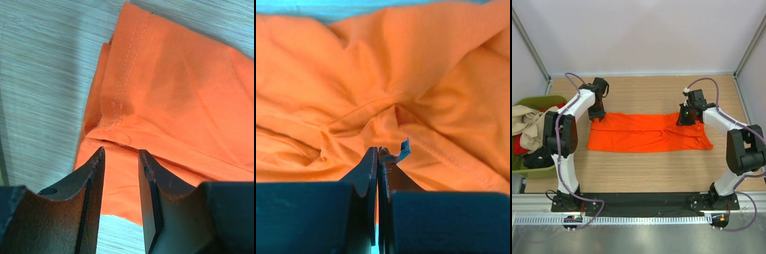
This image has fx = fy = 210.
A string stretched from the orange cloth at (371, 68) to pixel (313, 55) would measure 0.057 m.
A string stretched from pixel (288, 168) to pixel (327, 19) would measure 0.176 m.
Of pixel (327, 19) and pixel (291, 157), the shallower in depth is pixel (327, 19).
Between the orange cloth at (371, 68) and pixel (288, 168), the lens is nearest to the orange cloth at (371, 68).
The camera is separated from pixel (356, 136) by 0.194 m.
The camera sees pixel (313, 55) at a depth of 0.183 m.
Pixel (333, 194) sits 0.033 m from the camera.
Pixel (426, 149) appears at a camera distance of 0.177 m.
